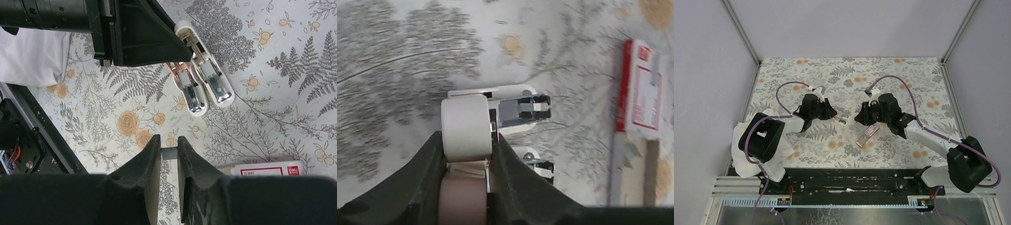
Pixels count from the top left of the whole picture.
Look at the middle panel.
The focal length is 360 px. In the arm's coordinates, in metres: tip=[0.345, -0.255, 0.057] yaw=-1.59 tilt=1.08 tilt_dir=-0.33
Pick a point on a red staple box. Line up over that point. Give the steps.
Red staple box: at (642, 89)
Going straight down, the gripper lands at: (426, 137)
Offset right in the image ≈ 0.157 m
Offset up in the image ≈ 0.034 m
Image right, in the arm's axes = (cos(yaw), sin(yaw)) = (cos(-1.59), sin(-1.59)) = (-0.019, -1.000)
Image up, in the arm's axes = (-sin(yaw), cos(yaw)) = (1.000, -0.019)
Move = offset right * image right + offset up * image up = 0.157 * (-0.019, -1.000) + 0.034 * (1.000, -0.019) = (0.031, -0.158) m
New position = tip + move = (0.345, -0.255) + (0.031, -0.158) = (0.376, -0.413) m
Distance to move = sqrt(0.031^2 + (-0.158)^2) = 0.161 m
Lined up before moving (within 0.02 m)? 0.161 >= 0.02, so no
